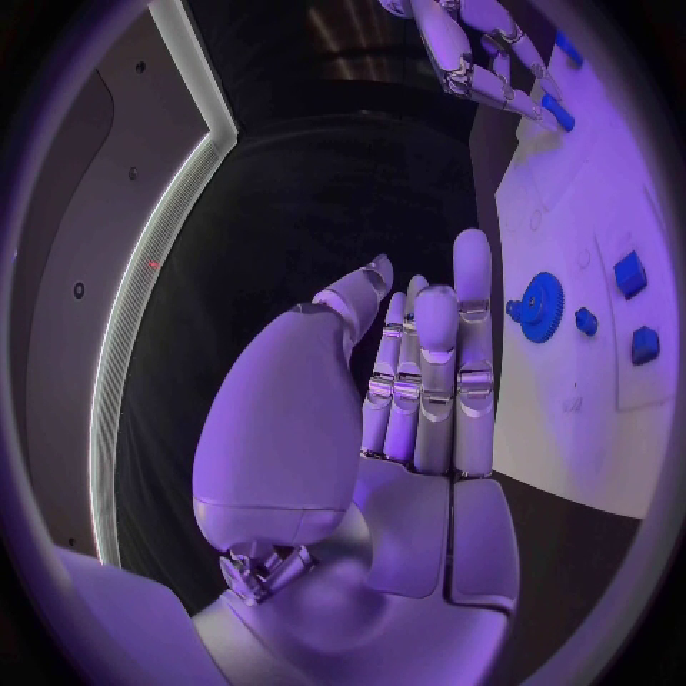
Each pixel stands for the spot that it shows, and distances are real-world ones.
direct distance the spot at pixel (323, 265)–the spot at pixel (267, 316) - 0.235 meters.
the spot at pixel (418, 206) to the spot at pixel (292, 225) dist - 0.477 meters.
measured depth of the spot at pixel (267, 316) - 0.627 meters.
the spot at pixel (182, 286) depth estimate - 0.758 meters.
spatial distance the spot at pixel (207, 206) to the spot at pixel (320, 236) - 0.822 meters.
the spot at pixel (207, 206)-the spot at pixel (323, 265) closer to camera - The spot at pixel (323, 265).
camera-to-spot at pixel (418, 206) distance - 0.606 meters.
